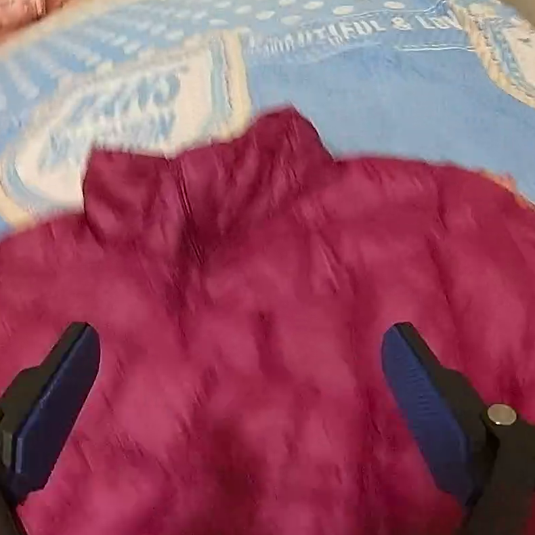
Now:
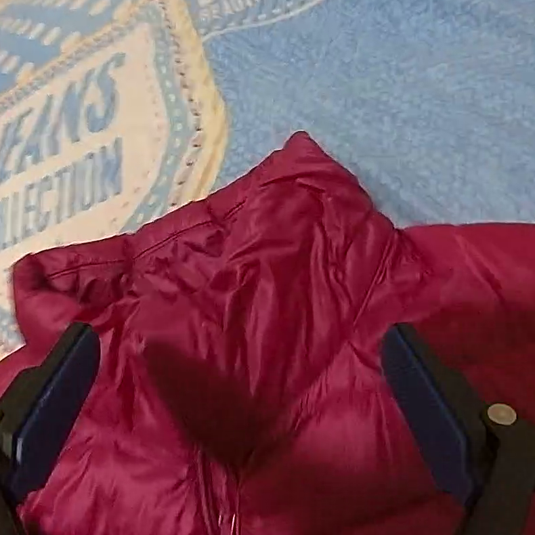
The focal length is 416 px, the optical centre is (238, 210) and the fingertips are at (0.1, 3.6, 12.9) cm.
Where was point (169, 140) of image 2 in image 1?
[210, 117]
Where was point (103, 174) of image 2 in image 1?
[159, 131]
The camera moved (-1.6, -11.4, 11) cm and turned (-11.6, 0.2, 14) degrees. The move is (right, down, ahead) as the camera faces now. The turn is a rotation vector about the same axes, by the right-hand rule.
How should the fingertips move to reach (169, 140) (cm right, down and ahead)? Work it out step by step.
Match in image 1: (210, 117)
Lens distortion: small
Corrected for the turn = (210, 117) rotated by (11.6, -0.2, -14) degrees = (173, 35)
Shift in y = 35 - 140 = -105 px
Pixels from centre = 35 - 210 = -175 px
Depth = (focal length * move down - pixels from centre * move ahead) / shift = (416 * (-11.4) - (-175) * 11) / (-105) = (-4742.4 - (-1925)) / (-105) = -2817.4 / (-105) = 26.8 cm
Right of the camera: about -4.6 cm
Down from the camera: about -4.7 cm
From the fingertips = (right, down, depth) - fingertips = (-4.6, -4.7, 26.8) - (0.1, 3.6, 12.9) = (-4.7, -8.3, 13.9) cm
Between the fingers? no
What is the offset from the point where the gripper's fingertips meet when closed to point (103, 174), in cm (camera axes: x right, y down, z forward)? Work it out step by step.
Match in image 1: (159, 131)
Lens distortion: small
Corrected for the turn = (159, 131) rotated by (11.6, -0.2, -14) degrees = (125, 63)
Shift in y = 63 - 174 = -111 px
Pixels from centre = 63 - 210 = -147 px
Depth = (focal length * move down - pixels from centre * move ahead) / shift = (416 * (-11.4) - (-147) * 11) / (-111) = (-4742.4 - (-1617)) / (-111) = -3125.4 / (-111) = 28.2 cm
Right of the camera: about -9.5 cm
Down from the camera: about -2.6 cm
From the fingertips = (right, down, depth) - fingertips = (-9.5, -2.6, 28.2) - (0.1, 3.6, 12.9) = (-9.6, -6.2, 15.3) cm
Between the fingers? no
